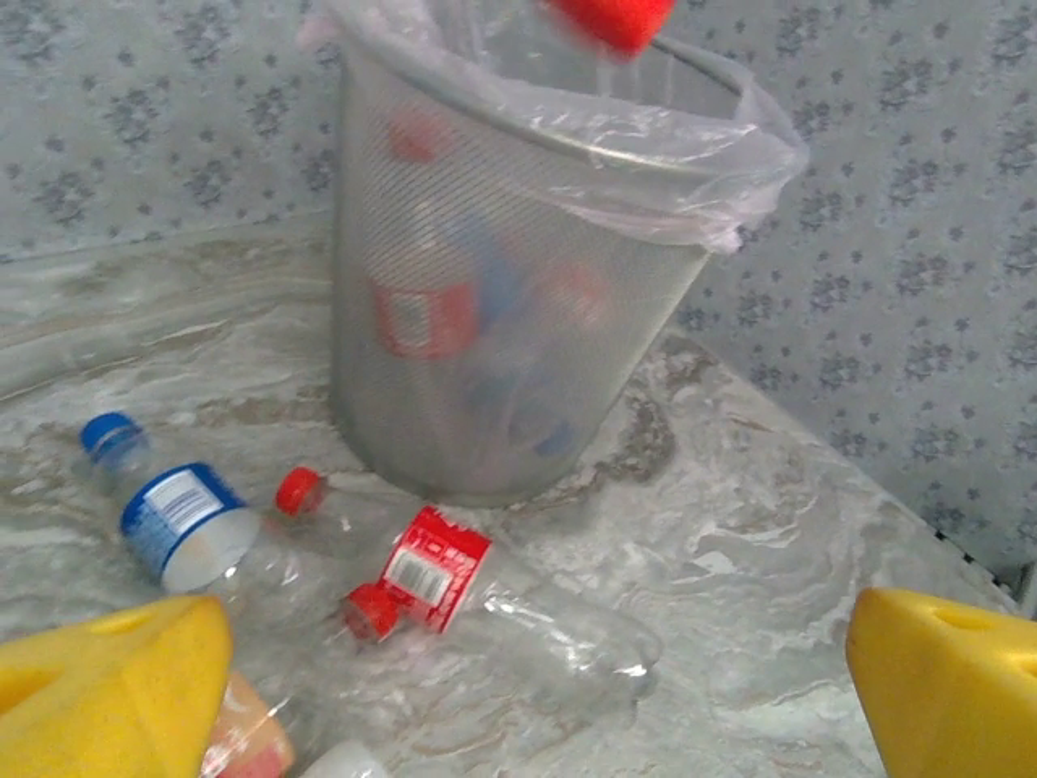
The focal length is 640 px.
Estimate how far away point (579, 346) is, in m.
0.349
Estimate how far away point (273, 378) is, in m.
0.489
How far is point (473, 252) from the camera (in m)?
0.293
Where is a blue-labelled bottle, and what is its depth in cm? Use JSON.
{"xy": [196, 535], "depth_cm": 32.7}
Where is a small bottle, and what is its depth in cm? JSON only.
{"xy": [459, 584], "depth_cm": 34.8}
